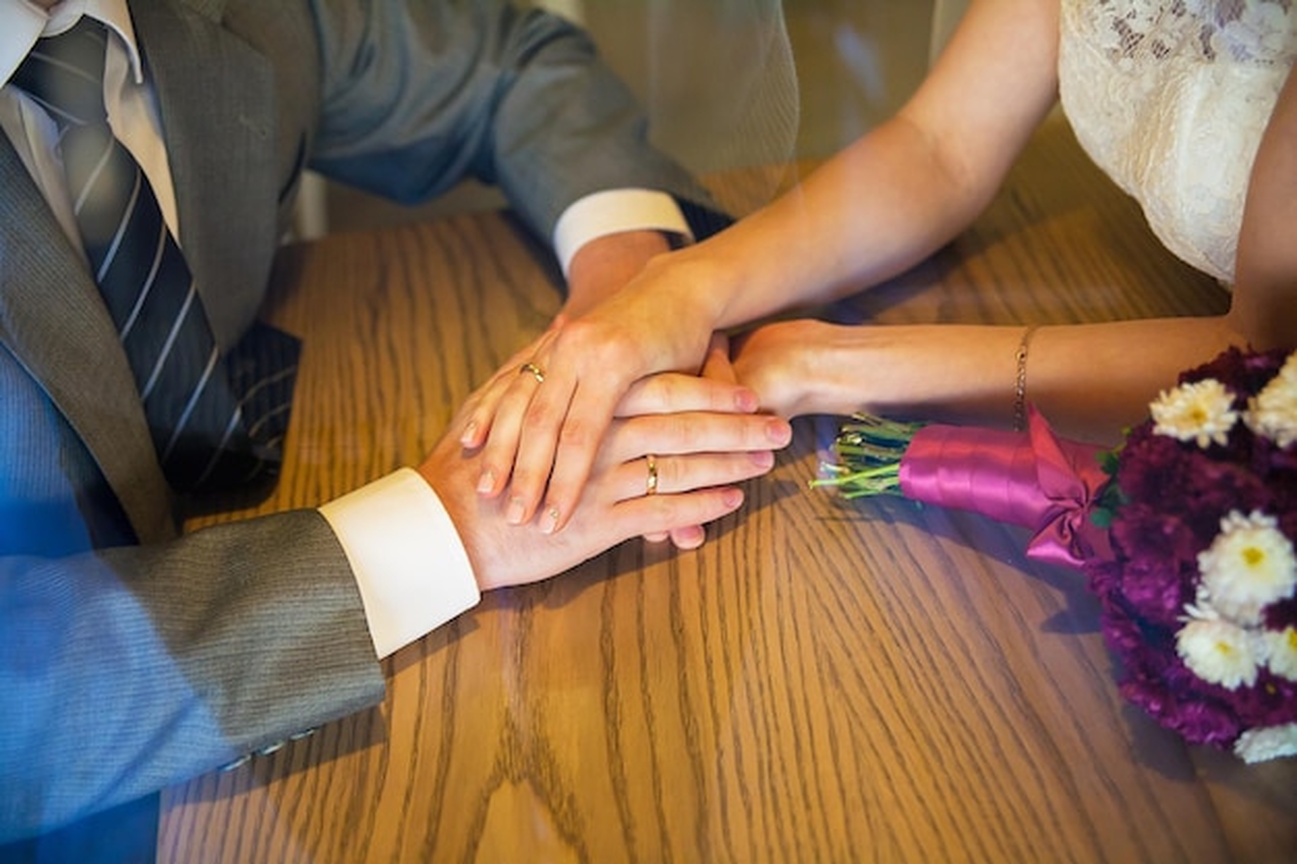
Prompt: open gripper how much for the pink satin ribbon near (1014,483) (centimeters)? A rough figure will do.
Response: 6

Prompt: depth of the pink satin ribbon near (1014,483)
Measure in centimeters. A rough figure will do.
Response: 102

Prompt: How far does the striped necktie near (160,291) sit from the pink satin ribbon near (1014,483) (centimeters)? A rough figure will do.
Response: 51

Prompt: Please, the length of the white shirt cuff near (402,558) (centimeters)? A rough figure will do.
Response: 9

